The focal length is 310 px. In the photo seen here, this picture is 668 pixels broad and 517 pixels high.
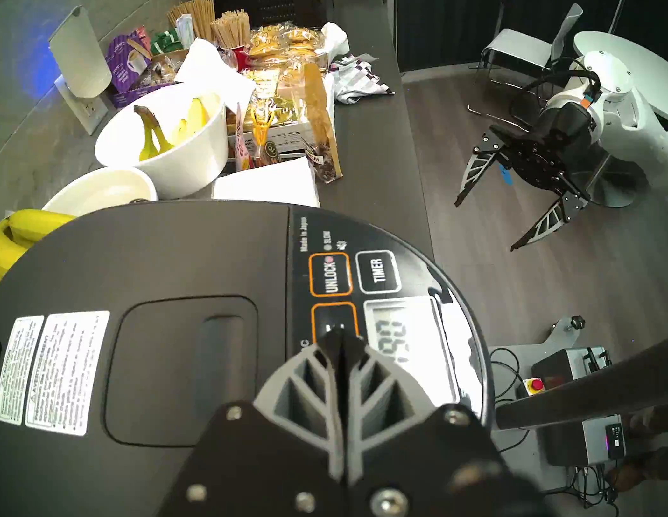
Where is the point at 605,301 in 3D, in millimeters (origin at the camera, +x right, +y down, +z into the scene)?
(1304, 198, 1285)

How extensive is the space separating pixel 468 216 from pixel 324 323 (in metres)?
1.648

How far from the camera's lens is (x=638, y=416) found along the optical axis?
89.0 cm

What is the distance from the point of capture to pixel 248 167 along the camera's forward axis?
57.9 cm

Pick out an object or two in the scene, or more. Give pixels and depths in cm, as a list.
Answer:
- gold-outlined button [334,316]: 12.3 cm

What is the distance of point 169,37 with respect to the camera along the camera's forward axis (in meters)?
0.636

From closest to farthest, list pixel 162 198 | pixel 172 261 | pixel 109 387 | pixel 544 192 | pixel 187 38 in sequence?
pixel 109 387 → pixel 172 261 → pixel 162 198 → pixel 187 38 → pixel 544 192

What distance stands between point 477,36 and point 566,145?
2619mm

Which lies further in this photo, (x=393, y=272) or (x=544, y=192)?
(x=544, y=192)

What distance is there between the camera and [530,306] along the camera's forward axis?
4.289ft

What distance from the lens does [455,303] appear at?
129 millimetres

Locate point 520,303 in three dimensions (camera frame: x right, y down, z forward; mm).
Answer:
(847, 200, 1317)

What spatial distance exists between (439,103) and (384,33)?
130.8 cm

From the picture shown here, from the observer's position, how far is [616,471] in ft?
2.626

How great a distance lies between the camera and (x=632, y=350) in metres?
1.149

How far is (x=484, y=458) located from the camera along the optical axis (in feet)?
0.193

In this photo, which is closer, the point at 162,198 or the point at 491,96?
the point at 162,198

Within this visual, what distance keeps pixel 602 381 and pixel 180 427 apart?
2.364 feet
